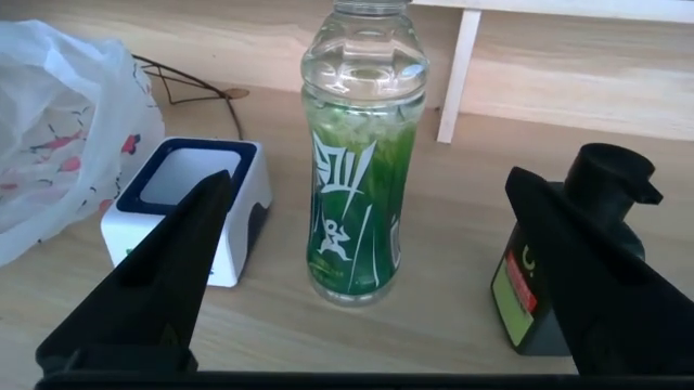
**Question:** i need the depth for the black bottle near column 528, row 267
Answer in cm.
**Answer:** 21.8 centimetres

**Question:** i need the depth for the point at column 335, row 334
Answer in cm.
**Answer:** 25.5 centimetres

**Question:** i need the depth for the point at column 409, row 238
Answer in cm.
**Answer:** 33.3 centimetres

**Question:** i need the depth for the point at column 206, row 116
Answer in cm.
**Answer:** 52.8 centimetres

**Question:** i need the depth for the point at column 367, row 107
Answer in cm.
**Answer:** 17.0 centimetres

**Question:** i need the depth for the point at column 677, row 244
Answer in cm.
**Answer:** 33.6 centimetres

